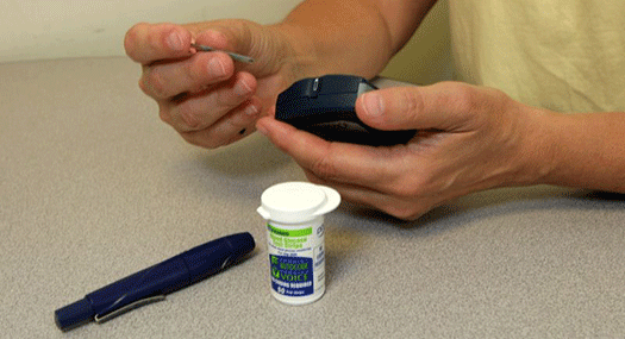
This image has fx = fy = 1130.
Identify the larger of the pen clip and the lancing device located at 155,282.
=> the lancing device
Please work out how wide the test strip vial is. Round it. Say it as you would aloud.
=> three centimetres
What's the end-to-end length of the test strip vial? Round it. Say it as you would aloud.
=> six centimetres
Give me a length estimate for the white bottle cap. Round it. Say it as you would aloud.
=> four centimetres
